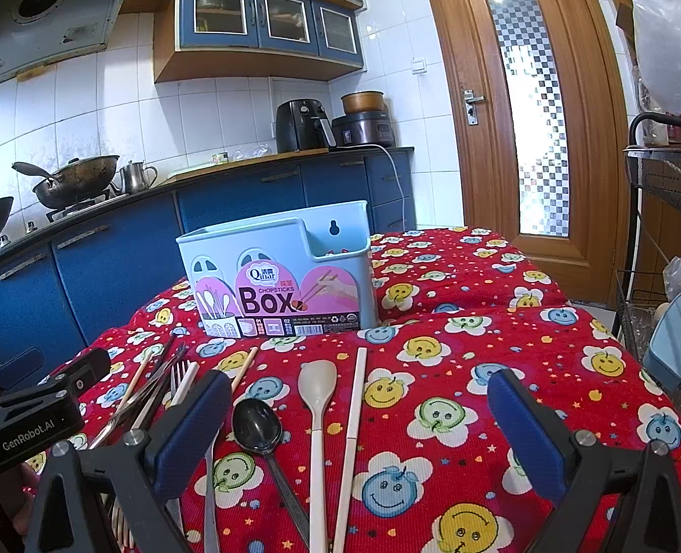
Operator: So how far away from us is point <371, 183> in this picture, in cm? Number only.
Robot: 137.6
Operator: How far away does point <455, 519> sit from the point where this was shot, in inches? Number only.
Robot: 3.8
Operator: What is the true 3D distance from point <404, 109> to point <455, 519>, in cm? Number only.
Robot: 175.6
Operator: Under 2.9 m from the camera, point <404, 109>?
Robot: Yes.
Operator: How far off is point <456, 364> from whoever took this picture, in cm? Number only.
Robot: 19.7
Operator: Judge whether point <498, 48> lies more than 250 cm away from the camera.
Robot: No.
